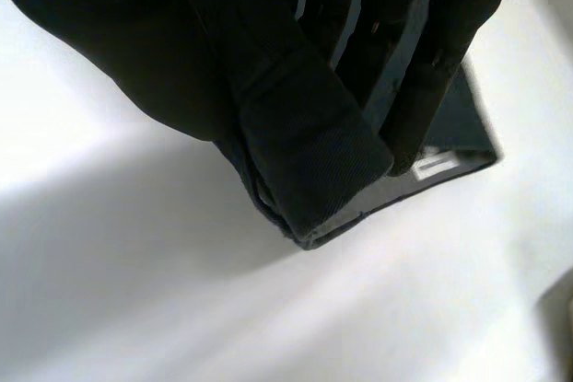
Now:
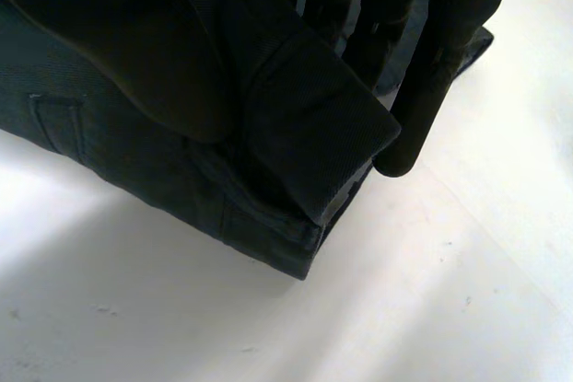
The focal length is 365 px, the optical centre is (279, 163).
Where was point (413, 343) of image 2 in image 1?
[341, 366]
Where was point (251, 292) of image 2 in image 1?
[228, 294]
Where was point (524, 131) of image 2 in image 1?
[492, 213]
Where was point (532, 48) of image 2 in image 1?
[526, 138]
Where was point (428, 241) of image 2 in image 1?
[379, 288]
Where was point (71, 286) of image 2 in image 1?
[95, 257]
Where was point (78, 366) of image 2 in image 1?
[88, 318]
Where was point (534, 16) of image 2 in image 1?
[539, 108]
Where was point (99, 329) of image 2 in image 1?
[109, 295]
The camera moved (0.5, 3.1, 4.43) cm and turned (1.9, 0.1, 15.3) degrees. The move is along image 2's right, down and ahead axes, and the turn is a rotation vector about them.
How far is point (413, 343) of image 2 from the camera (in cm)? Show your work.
Match in image 1: (341, 366)
Lens distortion: small
Without the rotation = (341, 366) rotated by (-1.9, -0.1, -15.3) degrees = (395, 358)
Parallax in x = 395 − 413 = -18 px
Pixels from centre = 395 − 279 = 116 px
Depth = (focal length × move right − pixels from centre × move ahead) / parallax = (365 × 0.5 − 116 × 4.43) / (-18) = (182.5 − 513.88) / (-18) = -331.38 / (-18) = 18.4 cm
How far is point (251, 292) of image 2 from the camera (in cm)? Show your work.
Match in image 1: (228, 294)
Lens distortion: small
Without the rotation = (228, 294) rotated by (-1.9, -0.1, -15.3) degrees = (265, 317)
Parallax in y = 317 − 292 = 25 px
Pixels from centre = 317 − 163 = 154 px
Depth = (focal length × move down − pixels from centre × move ahead) / parallax = (365 × 3.1 − 154 × 4.43) / 25 = (1131.5 − 682.22) / 25 = 449.28 / 25 = 18.0 cm
